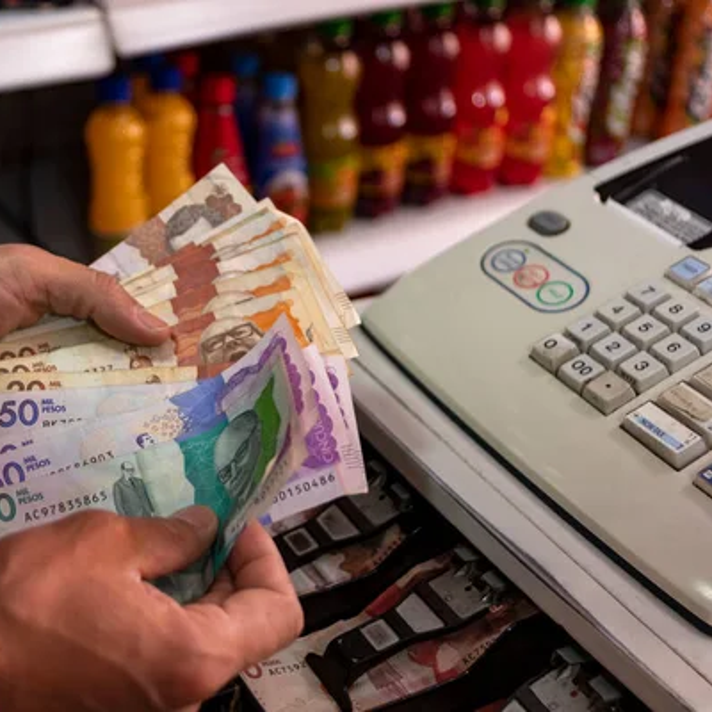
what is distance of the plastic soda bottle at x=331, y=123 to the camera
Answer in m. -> Maybe 1.6 m.
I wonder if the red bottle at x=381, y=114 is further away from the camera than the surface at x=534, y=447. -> yes
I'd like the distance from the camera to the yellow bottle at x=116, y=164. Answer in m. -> It's 1.6 m away.
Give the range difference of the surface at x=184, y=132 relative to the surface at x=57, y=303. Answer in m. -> It's 0.5 m deeper.
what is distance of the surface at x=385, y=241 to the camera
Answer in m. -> Estimated at 1.7 m.
